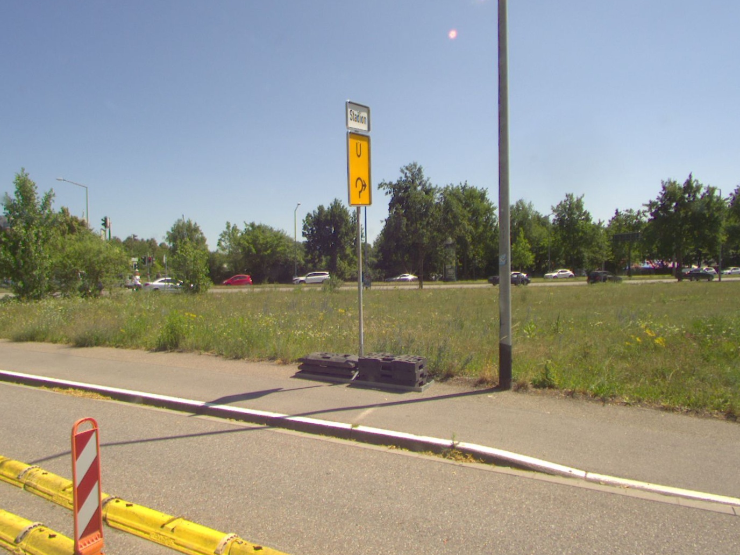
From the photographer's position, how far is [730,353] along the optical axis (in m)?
8.53

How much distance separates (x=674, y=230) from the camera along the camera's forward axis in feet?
179

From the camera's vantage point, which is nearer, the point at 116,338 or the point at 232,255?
the point at 116,338

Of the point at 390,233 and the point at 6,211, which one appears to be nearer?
the point at 6,211

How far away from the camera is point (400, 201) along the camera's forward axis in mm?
46560

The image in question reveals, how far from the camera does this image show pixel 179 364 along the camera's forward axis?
27.2 ft

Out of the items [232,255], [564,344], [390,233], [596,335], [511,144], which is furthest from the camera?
[232,255]

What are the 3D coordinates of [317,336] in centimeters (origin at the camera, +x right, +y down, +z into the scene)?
(-99, 107, 979)

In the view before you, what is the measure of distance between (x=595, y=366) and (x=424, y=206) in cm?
3829

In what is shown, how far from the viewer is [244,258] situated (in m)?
66.9

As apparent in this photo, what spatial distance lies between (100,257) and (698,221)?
54457mm

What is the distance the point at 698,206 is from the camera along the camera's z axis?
54.4 meters

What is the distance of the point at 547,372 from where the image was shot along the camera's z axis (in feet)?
22.0

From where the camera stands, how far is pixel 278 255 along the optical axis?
71.9m

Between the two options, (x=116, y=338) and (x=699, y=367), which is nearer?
(x=699, y=367)

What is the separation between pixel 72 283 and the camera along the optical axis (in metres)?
24.3

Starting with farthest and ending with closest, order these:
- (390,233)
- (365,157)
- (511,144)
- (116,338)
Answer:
1. (390,233)
2. (116,338)
3. (365,157)
4. (511,144)

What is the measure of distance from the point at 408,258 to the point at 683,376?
234 ft

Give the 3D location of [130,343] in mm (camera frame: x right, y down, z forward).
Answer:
(-4693, 1250, 9996)

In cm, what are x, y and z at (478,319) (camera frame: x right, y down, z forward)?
(324, 123, 1630)

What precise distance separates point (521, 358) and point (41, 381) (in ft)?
23.5

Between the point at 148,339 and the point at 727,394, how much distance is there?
9.20m

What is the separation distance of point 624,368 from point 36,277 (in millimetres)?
24327
